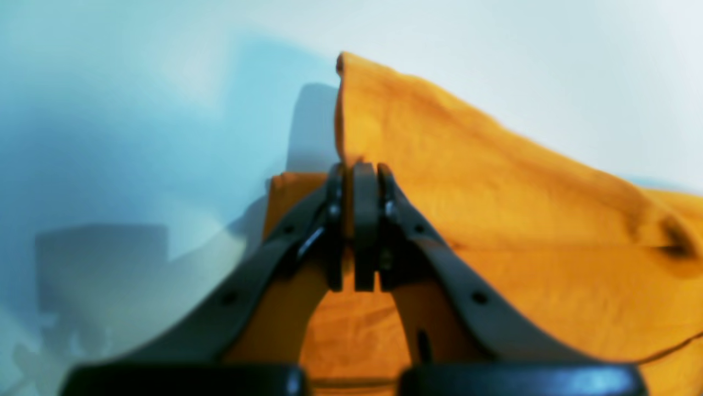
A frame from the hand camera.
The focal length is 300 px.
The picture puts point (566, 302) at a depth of 19 centimetres.
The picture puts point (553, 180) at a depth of 18 centimetres.
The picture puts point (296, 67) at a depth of 15 centimetres.
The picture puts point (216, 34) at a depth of 14 centimetres.
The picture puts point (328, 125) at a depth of 15 centimetres.
